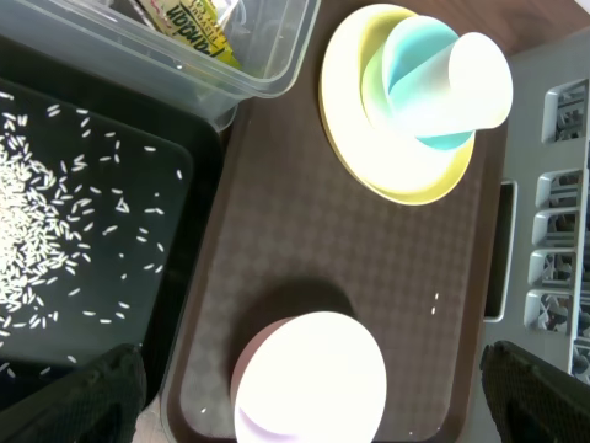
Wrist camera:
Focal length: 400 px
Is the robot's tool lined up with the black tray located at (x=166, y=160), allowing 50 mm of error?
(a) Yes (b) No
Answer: (b)
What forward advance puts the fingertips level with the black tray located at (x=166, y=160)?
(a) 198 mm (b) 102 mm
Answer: (a)
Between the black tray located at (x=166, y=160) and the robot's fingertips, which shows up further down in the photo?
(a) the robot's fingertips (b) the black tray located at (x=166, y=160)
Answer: (a)
